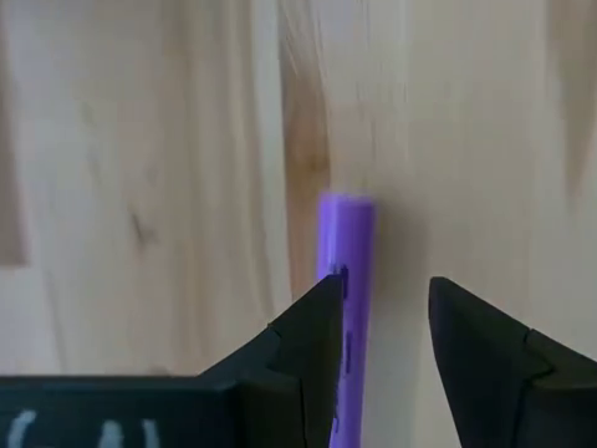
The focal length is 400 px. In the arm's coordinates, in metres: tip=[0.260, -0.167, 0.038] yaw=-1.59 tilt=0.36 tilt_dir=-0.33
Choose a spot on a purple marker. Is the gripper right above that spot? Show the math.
Purple marker: at (346, 210)
Where the gripper would land: (376, 283)
Error right in the image ≈ -0.011 m
Error up in the image ≈ 0.025 m
Image right, in the arm's axes = (cos(yaw), sin(yaw)) = (cos(-1.59), sin(-1.59)) = (-0.019, -1.000)
Image up, in the arm's axes = (-sin(yaw), cos(yaw)) = (1.000, -0.019)
Move = error right × image right + error up × image up = -0.011 × (-0.019, -1.000) + 0.025 × (1.000, -0.019) = (0.025, 0.011) m
Goal = tip + move = (0.260, -0.167) + (0.025, 0.011) = (0.285, -0.156) m
Distance to move = √(0.025² + 0.011²) = 0.027 m
Lined up (within 0.02 m)? 0.027 ≥ 0.02, so no
